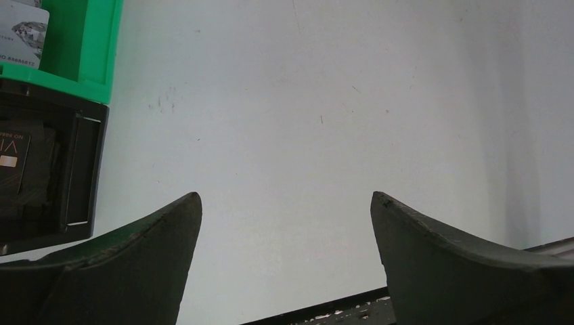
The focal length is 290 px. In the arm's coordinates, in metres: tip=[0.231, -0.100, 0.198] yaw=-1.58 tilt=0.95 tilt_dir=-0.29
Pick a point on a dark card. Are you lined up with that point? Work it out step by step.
Dark card: at (15, 139)
Where the gripper would land if it went straight down: (225, 182)
Offset right in the picture ≈ -0.181 m
Offset up in the picture ≈ 0.040 m
Picture right, in the arm's axes = (cos(yaw), sin(yaw)) = (cos(-1.58), sin(-1.58)) = (-0.009, -1.000)
Picture up, in the arm's axes = (-sin(yaw), cos(yaw)) = (1.000, -0.009)
Move = offset right * picture right + offset up * picture up = -0.181 * (-0.009, -1.000) + 0.040 * (1.000, -0.009) = (0.042, 0.181) m
Goal = tip + move = (0.231, -0.100) + (0.042, 0.181) = (0.273, 0.081) m
Distance to move = sqrt(0.042^2 + 0.181^2) = 0.186 m
Lined up (within 0.02 m)? 0.186 >= 0.02, so no
